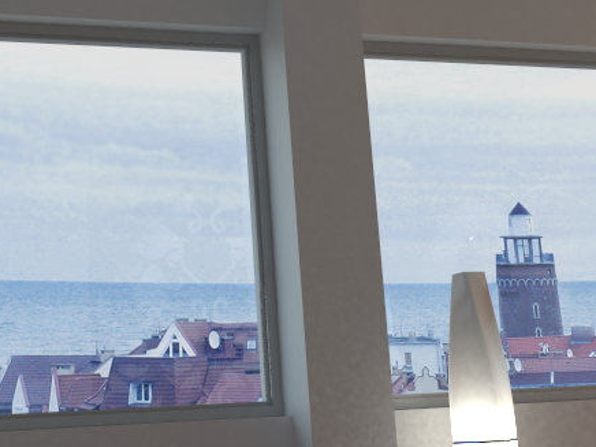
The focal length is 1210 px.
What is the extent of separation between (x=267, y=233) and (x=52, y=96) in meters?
1.18

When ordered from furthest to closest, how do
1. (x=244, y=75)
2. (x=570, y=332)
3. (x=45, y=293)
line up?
(x=570, y=332)
(x=244, y=75)
(x=45, y=293)

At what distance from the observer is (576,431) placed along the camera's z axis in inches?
237

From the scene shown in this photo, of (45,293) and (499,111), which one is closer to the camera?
(45,293)

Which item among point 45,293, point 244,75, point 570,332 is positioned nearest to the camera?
point 45,293

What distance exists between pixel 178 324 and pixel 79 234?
23.6 inches

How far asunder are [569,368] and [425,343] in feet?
2.61

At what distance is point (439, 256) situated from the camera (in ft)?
19.8

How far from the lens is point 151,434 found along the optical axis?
5.21 meters

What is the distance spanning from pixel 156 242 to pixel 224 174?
0.47 meters

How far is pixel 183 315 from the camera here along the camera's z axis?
5.48m

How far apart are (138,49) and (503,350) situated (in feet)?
7.55

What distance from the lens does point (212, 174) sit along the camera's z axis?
5.65 metres

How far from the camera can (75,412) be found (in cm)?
521

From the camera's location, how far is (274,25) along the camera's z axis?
5650 millimetres

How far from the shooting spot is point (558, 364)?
6.20m

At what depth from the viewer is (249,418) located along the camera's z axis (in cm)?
539

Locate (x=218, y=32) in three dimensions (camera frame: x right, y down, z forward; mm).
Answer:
(-381, -914, 5739)

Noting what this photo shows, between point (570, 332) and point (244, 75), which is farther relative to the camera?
point (570, 332)

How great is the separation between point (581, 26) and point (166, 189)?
2448 mm

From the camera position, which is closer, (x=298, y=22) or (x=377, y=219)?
(x=298, y=22)

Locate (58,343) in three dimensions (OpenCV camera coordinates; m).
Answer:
(-1.04, 0.52, 5.24)

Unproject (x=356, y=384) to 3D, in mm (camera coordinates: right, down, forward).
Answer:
(248, 697, 5395)
